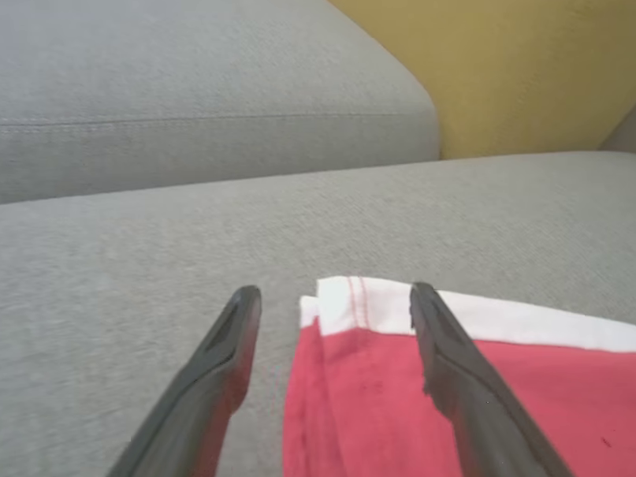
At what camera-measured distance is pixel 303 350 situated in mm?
149

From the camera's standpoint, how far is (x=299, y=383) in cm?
13.9

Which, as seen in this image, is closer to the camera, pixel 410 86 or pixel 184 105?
pixel 184 105

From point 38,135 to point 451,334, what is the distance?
334mm

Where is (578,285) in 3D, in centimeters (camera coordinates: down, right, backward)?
(2.8, 15.4, -21.8)

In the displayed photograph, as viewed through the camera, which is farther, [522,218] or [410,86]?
[410,86]

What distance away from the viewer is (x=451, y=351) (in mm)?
79

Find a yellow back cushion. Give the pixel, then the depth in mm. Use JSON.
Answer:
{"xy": [522, 49], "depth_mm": 461}

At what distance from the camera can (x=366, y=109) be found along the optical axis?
0.438m

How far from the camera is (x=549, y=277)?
220 mm

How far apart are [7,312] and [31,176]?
198 millimetres

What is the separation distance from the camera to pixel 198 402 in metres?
0.069

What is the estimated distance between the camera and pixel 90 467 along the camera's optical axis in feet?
0.359

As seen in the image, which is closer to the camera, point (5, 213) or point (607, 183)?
point (5, 213)

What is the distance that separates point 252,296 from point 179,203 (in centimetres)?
13.3

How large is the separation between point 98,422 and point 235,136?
29.1 cm

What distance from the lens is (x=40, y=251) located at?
0.169 meters

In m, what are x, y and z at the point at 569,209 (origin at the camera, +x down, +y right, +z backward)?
(-0.023, 0.198, -0.295)
